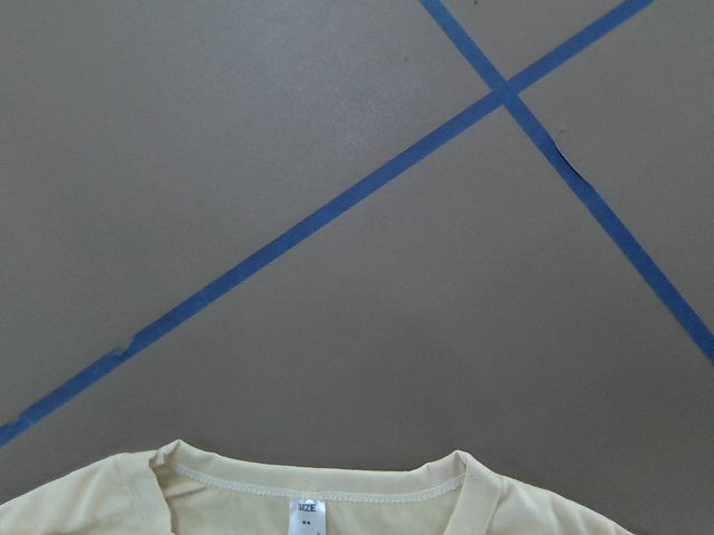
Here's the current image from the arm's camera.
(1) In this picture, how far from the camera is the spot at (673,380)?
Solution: 26.3 cm
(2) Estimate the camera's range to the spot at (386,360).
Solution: 28.0 cm
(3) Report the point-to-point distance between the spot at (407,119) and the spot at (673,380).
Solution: 20.0 cm
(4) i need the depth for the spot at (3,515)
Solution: 28.1 cm
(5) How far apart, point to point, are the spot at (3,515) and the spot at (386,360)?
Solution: 22.7 cm
